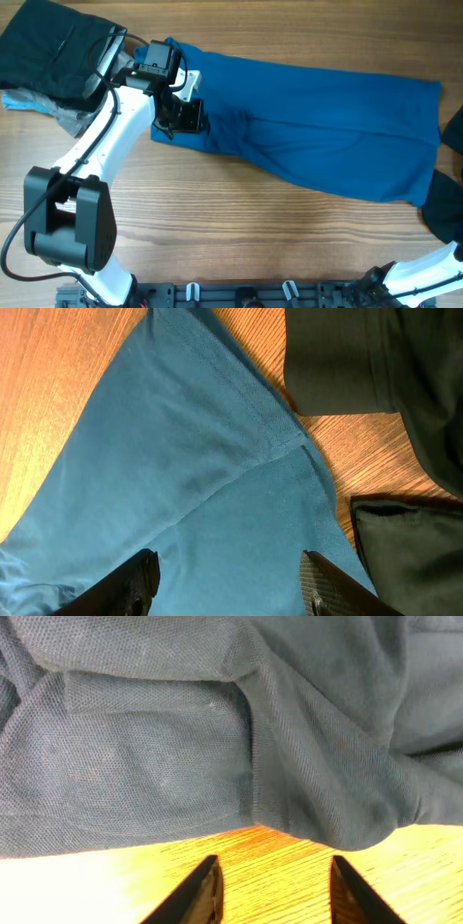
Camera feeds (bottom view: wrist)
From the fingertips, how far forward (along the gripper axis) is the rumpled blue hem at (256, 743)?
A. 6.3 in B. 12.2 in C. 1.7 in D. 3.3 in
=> D.
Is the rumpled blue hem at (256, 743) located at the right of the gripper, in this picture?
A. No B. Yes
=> A.
